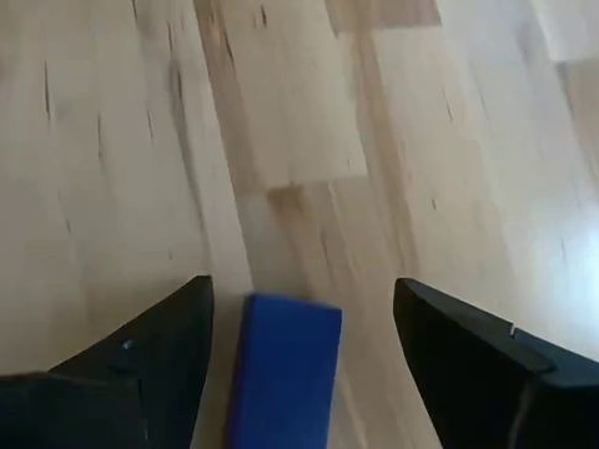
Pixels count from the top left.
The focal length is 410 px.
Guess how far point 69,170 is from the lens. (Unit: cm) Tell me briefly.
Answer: The z-distance from the camera to point 69,170 is 10.6 cm.
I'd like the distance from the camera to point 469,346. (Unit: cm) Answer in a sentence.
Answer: From the viewpoint of this photo, point 469,346 is 7.6 cm away.
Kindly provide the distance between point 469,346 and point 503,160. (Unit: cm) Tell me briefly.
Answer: The distance of point 469,346 from point 503,160 is about 9.3 cm.
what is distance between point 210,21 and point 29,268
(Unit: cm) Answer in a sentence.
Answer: Measured point to point, point 210,21 and point 29,268 are 8.9 cm apart.
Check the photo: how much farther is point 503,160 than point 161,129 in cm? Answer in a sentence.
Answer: Seen from the camera, point 503,160 lies further off than point 161,129 by about 3.1 cm.
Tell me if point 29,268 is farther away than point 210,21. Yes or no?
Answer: no
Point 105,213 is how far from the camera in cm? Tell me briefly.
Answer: The image puts point 105,213 at a depth of 10.7 cm.
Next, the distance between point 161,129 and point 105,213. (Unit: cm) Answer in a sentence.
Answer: The segment joining point 161,129 and point 105,213 has a length of 2.9 cm.
